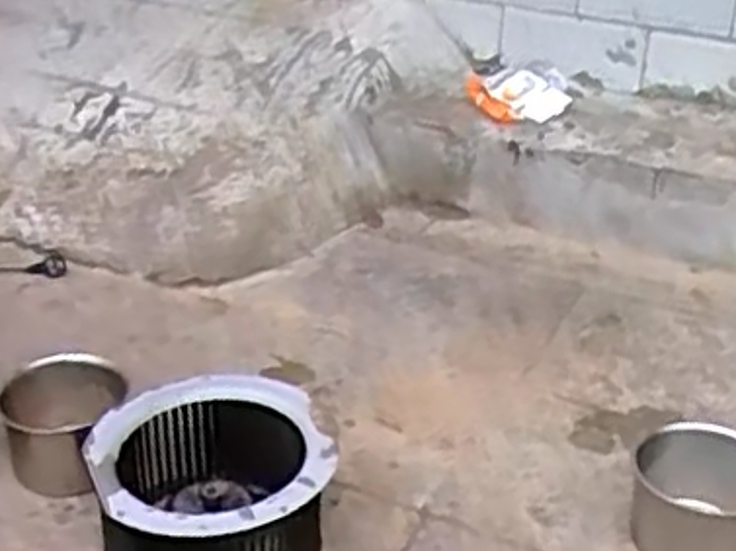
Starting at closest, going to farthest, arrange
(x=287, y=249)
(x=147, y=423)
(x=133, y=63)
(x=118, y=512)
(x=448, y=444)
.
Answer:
(x=118, y=512) → (x=147, y=423) → (x=448, y=444) → (x=287, y=249) → (x=133, y=63)

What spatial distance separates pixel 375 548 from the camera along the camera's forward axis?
4.120ft

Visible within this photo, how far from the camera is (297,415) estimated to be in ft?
4.14

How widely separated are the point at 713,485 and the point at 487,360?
41.2 cm

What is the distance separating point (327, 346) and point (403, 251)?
36.9 cm

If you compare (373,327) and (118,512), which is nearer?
(118,512)

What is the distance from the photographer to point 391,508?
1.32m

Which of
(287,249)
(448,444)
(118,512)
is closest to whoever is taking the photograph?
(118,512)

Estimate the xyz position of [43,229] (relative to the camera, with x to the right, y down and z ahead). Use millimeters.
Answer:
(-536, -76, 1894)

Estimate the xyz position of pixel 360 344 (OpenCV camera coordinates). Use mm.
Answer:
(-12, 101, 1670)

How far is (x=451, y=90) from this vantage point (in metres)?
2.13

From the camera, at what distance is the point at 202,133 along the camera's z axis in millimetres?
2115

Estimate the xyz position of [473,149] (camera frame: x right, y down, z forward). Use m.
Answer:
(0.187, -0.223, 2.042)

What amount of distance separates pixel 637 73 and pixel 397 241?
25.04 inches

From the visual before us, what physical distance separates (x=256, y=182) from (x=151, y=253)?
23.0cm

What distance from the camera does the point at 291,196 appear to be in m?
1.95

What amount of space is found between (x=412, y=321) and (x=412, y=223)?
0.31 m

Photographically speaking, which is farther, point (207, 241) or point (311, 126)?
point (311, 126)

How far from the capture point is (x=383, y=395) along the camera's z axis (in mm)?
1536

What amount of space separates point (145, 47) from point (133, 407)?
127.2 cm

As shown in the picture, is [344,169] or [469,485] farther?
[344,169]

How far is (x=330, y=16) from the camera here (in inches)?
92.33

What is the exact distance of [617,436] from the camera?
1469 millimetres
